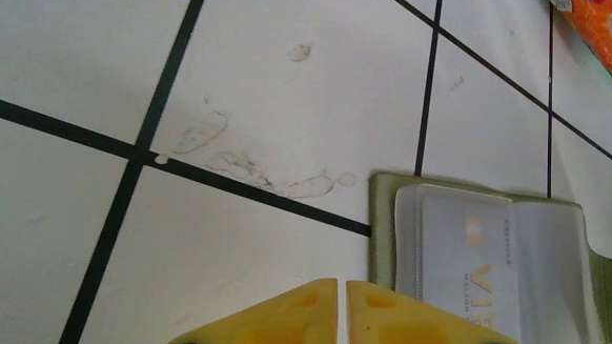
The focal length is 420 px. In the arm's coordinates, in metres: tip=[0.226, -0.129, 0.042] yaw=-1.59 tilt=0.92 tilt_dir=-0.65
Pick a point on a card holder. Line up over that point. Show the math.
Card holder: pixel (420, 208)
Where the gripper would land: (266, 288)
Offset right in the picture ≈ 0.055 m
Offset up in the picture ≈ 0.025 m
Picture right, in the arm's axes = (cos(yaw), sin(yaw)) = (cos(-1.59), sin(-1.59)) = (-0.019, -1.000)
Picture up, in the arm's axes = (-sin(yaw), cos(yaw)) = (1.000, -0.019)
Move = offset right × picture right + offset up × picture up = 0.055 × (-0.019, -1.000) + 0.025 × (1.000, -0.019) = (0.024, -0.055) m
Goal = tip + move = (0.226, -0.129) + (0.024, -0.055) = (0.250, -0.184) m
Distance to move = √(0.024² + (-0.055)²) = 0.060 m
Lined up before the move (within 0.02 m)? 0.060 ≥ 0.02, so no
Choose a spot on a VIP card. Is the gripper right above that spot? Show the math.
VIP card: pixel (474, 263)
Where the gripper would land: (266, 288)
Offset right in the picture ≈ 0.082 m
Offset up in the picture ≈ 0.006 m
Picture right, in the arm's axes = (cos(yaw), sin(yaw)) = (cos(-1.59), sin(-1.59)) = (-0.019, -1.000)
Picture up, in the arm's axes = (-sin(yaw), cos(yaw)) = (1.000, -0.019)
Move = offset right × picture right + offset up × picture up = 0.082 × (-0.019, -1.000) + 0.006 × (1.000, -0.019) = (0.004, -0.082) m
Goal = tip + move = (0.226, -0.129) + (0.004, -0.082) = (0.230, -0.211) m
Distance to move = √(0.004² + (-0.082)²) = 0.082 m
Lined up (within 0.02 m)? 0.082 ≥ 0.02, so no
